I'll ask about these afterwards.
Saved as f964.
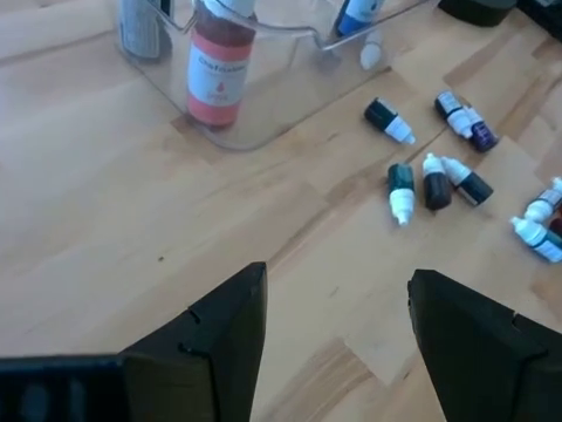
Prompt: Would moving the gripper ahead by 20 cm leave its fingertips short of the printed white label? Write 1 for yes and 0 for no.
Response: 0

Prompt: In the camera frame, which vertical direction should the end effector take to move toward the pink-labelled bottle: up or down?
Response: Up

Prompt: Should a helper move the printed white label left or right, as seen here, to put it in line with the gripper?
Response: Right

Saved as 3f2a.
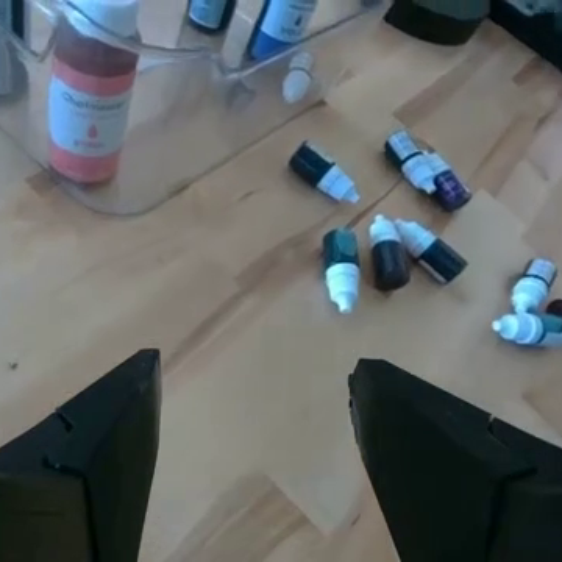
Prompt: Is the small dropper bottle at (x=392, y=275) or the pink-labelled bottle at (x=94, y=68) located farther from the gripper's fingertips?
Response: The small dropper bottle

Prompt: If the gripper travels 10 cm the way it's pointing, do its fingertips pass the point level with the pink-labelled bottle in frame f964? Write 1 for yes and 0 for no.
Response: 0

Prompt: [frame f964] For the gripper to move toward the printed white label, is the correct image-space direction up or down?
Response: Up

